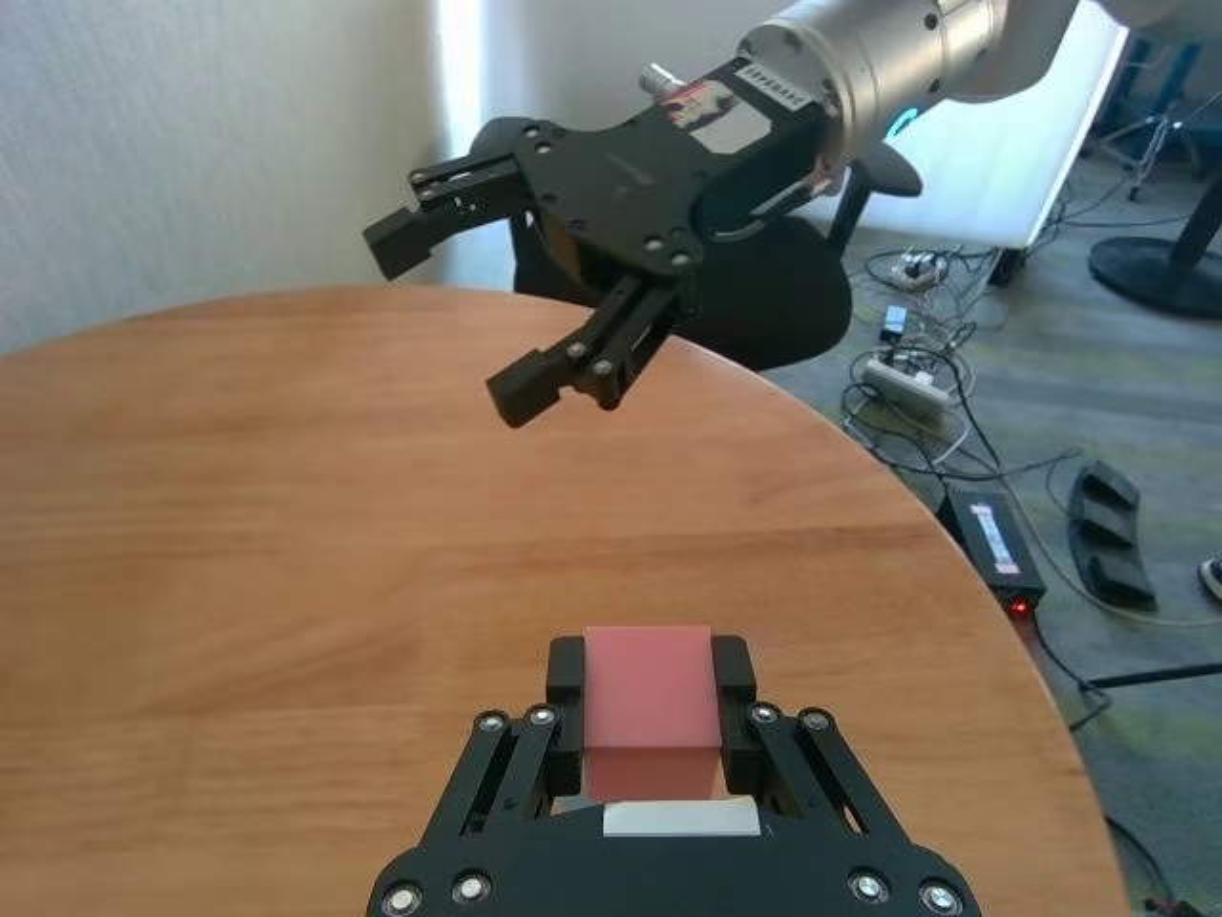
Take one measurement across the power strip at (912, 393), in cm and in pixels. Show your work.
Real size ~ 18.6 cm
Edge pixels: (863, 373), (948, 408)
Apparent size = sqrt((948 - 863)**2 + (408 - 373)**2) = 92 px
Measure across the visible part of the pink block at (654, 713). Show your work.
Real size ~ 2.7 cm
Edge pixels: (585, 713), (716, 713)
Apparent size = 716 - 585 = 131 px
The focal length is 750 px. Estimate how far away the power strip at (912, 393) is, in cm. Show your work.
Distance from the camera = focal length * real size / apparent size = 750 * 18.6 / 92 = 151.6 cm
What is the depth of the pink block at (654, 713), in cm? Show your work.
Distance from the camera = focal length * real size / apparent size = 750 * 2.7 / 131 = 15.5 cm
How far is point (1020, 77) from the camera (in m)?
0.302
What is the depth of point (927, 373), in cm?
169.1
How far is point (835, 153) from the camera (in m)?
0.263
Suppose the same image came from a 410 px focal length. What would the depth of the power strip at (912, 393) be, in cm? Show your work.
Distance from the camera = focal length * real size / apparent size = 410 * 18.6 / 92 = 82.9 cm
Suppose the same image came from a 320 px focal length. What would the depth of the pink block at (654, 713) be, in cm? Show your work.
Distance from the camera = focal length * real size / apparent size = 320 * 2.7 / 131 = 6.6 cm
